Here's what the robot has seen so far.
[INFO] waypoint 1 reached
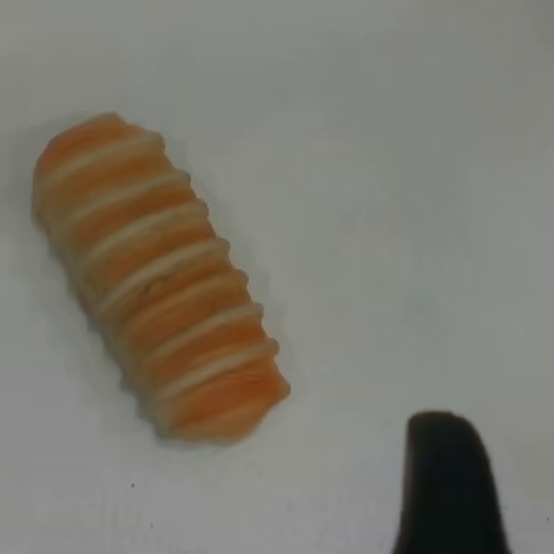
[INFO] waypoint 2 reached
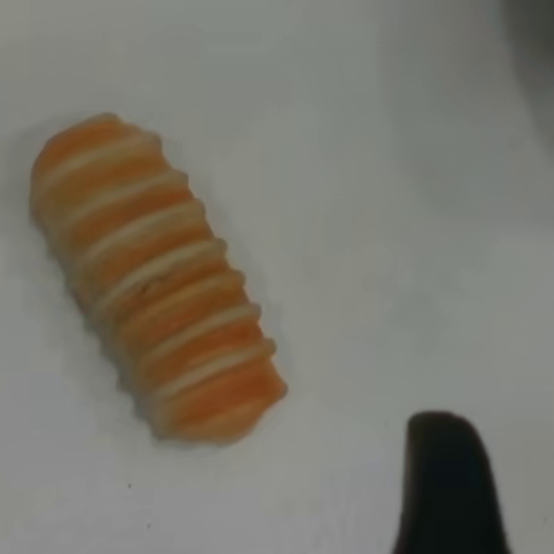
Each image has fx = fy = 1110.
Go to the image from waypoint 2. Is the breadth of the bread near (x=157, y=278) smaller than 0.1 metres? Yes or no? Yes
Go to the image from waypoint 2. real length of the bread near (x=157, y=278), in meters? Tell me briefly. 0.147 metres.
